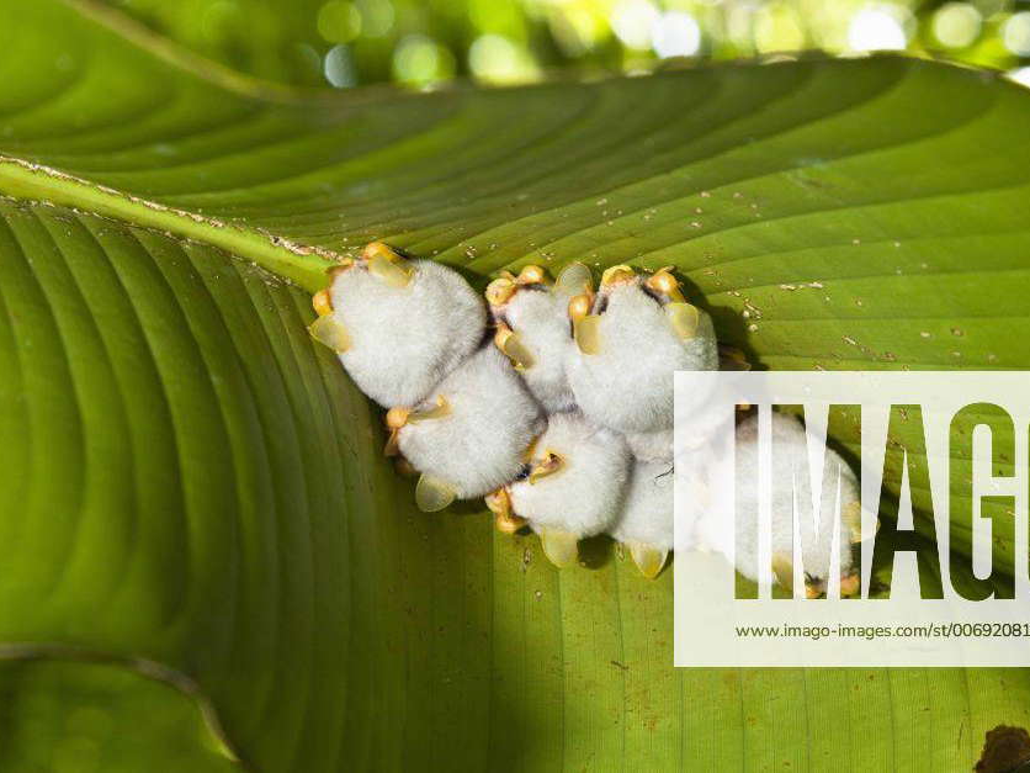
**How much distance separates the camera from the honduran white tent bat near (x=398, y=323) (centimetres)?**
29.3 cm.

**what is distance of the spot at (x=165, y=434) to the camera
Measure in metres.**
0.255 m.

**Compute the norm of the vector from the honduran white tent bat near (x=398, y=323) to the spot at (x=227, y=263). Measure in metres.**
0.036 m.

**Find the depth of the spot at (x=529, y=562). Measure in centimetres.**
31.6 cm.

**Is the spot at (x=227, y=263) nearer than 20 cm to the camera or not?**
No.

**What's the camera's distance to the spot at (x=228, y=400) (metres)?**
0.268 m.

